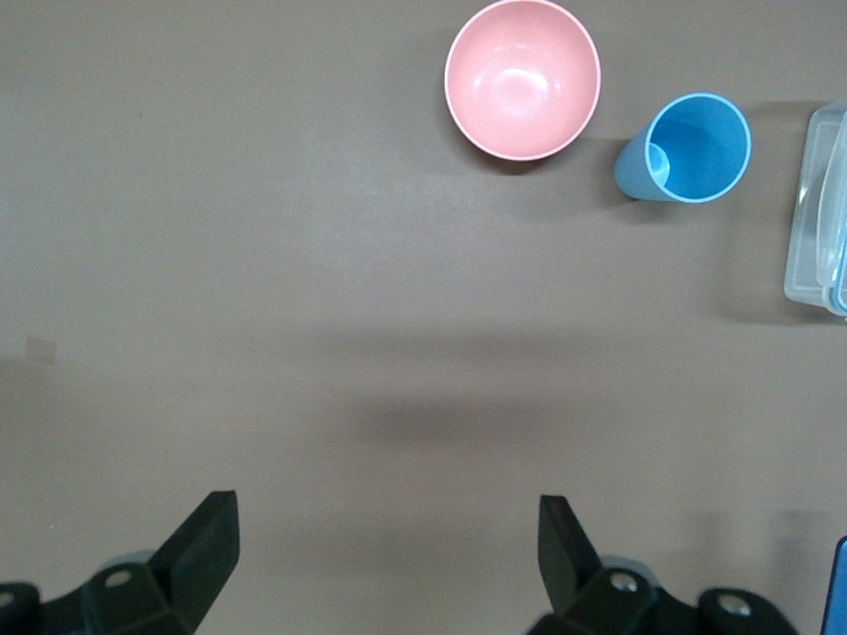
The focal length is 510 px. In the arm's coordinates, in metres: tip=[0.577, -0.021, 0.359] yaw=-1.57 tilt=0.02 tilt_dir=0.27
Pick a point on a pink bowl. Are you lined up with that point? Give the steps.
Pink bowl: at (522, 73)
Where the gripper would land: (414, 343)
Error right in the picture ~ 0.103 m
Error up in the picture ~ 0.255 m
Picture right, in the arm's axes = (cos(yaw), sin(yaw)) = (cos(-1.57), sin(-1.57)) = (0.001, -1.000)
Picture up, in the arm's axes = (-sin(yaw), cos(yaw)) = (1.000, 0.001)
Move = error right * picture right + error up * picture up = 0.103 * (0.001, -1.000) + 0.255 * (1.000, 0.001) = (0.255, -0.103) m
Goal = tip + move = (0.577, -0.021) + (0.255, -0.103) = (0.832, -0.124) m
Length of the move = sqrt(0.255**2 + (-0.103)**2) = 0.275 m
Lined up (within 0.02 m)? 0.275 >= 0.02, so no
